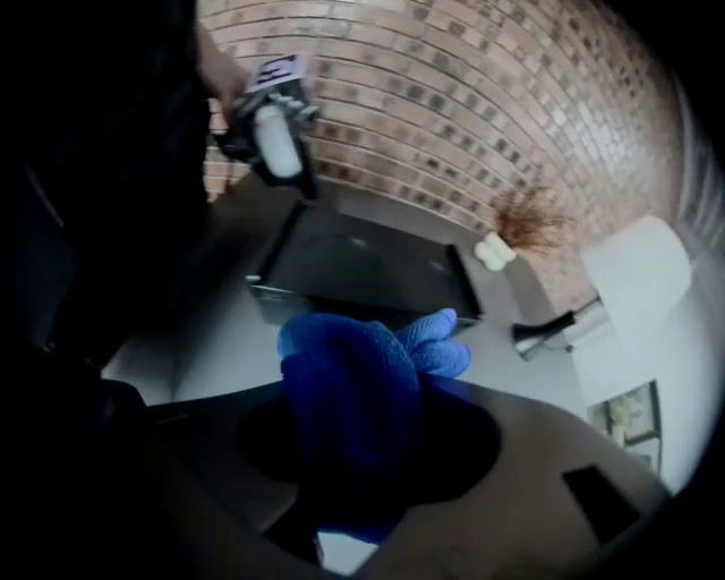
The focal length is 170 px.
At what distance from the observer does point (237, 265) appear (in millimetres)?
214

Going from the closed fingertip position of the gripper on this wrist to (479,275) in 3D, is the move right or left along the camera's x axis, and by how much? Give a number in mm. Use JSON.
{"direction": "right", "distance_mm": 306}

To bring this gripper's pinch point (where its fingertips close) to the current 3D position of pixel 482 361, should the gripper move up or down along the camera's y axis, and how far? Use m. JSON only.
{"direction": "down", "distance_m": 0.076}

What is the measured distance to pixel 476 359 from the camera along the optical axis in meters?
0.245

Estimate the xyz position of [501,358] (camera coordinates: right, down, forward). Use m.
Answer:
(0.264, 0.138, 0.262)

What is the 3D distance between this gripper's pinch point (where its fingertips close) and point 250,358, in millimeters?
131

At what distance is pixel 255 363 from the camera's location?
0.159 m

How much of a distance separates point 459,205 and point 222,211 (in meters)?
0.749

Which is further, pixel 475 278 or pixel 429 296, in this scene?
pixel 475 278

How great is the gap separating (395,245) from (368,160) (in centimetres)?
44.4

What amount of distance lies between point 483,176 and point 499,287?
16.24 inches

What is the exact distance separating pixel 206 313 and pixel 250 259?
98 millimetres

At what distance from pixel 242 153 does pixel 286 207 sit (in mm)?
150

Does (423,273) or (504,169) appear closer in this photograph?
(423,273)

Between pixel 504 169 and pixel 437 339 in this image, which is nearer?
pixel 437 339

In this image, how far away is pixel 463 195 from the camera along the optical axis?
1.801 ft

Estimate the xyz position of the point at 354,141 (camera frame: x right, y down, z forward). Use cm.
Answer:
(-3.0, -45.3, 43.5)

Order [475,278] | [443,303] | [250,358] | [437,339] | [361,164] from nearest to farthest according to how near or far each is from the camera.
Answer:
1. [437,339]
2. [250,358]
3. [443,303]
4. [475,278]
5. [361,164]

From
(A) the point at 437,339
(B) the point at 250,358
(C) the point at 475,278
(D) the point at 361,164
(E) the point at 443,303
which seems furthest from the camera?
(D) the point at 361,164

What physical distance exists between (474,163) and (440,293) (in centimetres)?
57.2

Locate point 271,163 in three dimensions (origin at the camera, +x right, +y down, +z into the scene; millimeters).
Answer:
(-90, -120, 133)

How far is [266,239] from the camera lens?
0.255 metres

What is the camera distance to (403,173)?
51.3 centimetres

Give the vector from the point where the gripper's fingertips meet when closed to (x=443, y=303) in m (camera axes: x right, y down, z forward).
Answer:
(0.103, -0.034, 0.087)

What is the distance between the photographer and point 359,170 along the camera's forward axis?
0.512m

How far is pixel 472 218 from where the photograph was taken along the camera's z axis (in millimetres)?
619

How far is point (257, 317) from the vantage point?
187 millimetres
